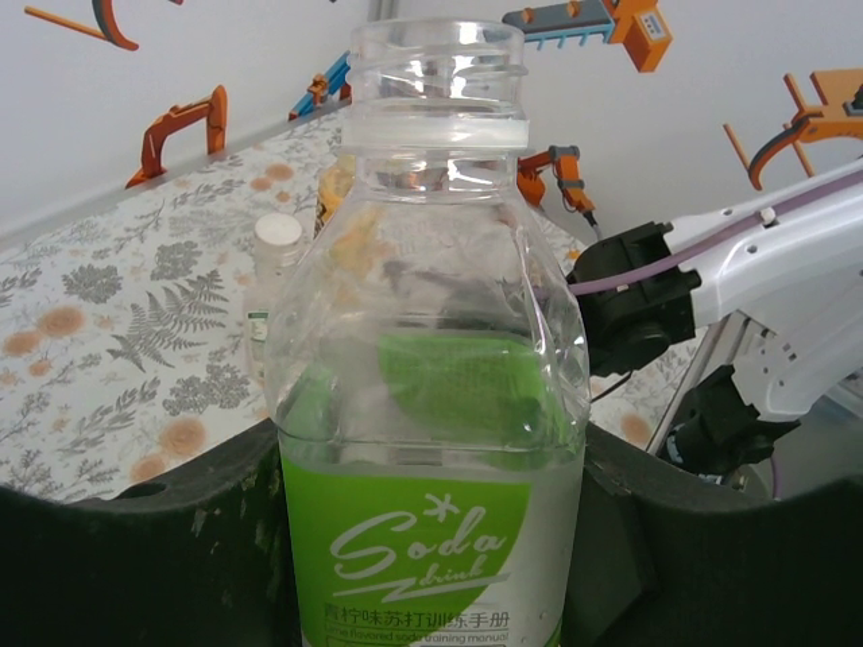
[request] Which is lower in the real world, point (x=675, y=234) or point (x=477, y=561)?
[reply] point (x=675, y=234)
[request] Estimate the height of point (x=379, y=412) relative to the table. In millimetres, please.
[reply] approximately 438 mm
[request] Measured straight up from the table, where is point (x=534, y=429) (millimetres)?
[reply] approximately 442 mm
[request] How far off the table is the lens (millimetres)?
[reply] approximately 510 mm
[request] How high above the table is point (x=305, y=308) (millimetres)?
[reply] approximately 440 mm
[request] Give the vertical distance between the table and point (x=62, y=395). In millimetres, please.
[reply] approximately 0 mm
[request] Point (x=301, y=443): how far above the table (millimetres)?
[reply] approximately 430 mm
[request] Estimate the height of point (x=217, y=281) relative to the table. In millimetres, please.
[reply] approximately 0 mm
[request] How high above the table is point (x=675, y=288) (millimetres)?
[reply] approximately 307 mm
